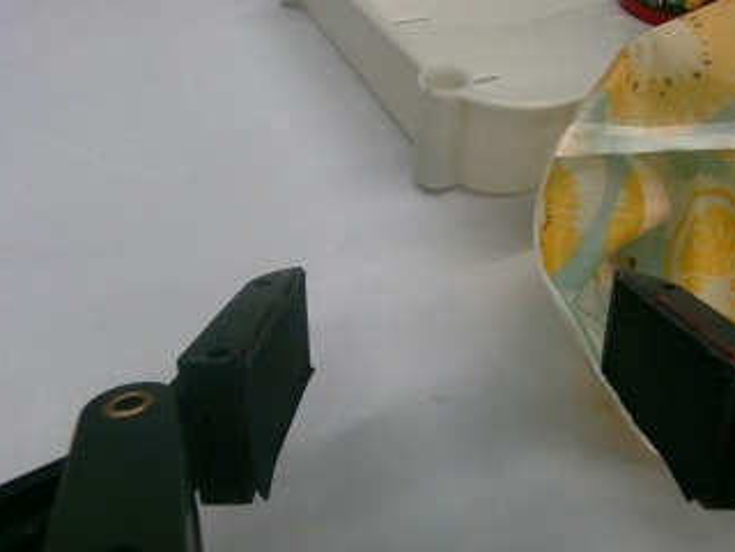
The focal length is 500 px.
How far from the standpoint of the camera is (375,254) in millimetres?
151

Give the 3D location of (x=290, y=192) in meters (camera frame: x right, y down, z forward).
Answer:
(-0.025, -0.028, 0.169)

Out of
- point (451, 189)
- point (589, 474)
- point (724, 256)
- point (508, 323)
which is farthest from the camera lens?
point (451, 189)

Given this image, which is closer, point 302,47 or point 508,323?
point 508,323

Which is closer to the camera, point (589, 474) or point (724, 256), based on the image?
point (724, 256)

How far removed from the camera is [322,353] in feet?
0.424

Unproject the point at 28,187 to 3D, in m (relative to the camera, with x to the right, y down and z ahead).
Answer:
(-0.110, -0.029, 0.171)

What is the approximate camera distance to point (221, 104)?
202 mm

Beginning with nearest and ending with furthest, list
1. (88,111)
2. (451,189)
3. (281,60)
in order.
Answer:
1. (451,189)
2. (88,111)
3. (281,60)

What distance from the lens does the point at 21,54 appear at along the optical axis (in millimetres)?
227

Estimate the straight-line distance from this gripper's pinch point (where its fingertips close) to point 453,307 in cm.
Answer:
2.7

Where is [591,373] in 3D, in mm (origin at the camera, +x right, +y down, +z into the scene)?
(58, 25, 124)

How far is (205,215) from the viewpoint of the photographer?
162 millimetres

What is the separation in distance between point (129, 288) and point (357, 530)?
0.090 metres

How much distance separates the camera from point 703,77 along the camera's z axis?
99 mm

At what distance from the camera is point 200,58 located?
0.742 feet

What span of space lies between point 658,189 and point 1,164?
20.3cm

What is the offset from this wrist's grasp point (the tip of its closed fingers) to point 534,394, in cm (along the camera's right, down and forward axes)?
(2.2, 2.3, 1.0)

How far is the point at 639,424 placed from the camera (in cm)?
8.0

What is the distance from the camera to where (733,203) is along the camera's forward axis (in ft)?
0.329

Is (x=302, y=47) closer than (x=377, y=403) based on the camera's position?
No

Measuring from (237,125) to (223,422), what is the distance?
0.149 metres

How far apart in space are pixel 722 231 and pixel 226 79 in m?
0.193

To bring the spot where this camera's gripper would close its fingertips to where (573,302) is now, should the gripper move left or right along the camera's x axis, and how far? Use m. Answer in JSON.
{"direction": "right", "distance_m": 0.020}

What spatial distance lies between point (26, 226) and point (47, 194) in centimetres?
1.5

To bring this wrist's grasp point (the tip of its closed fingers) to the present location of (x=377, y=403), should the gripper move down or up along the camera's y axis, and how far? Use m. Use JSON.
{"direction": "down", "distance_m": 0.024}
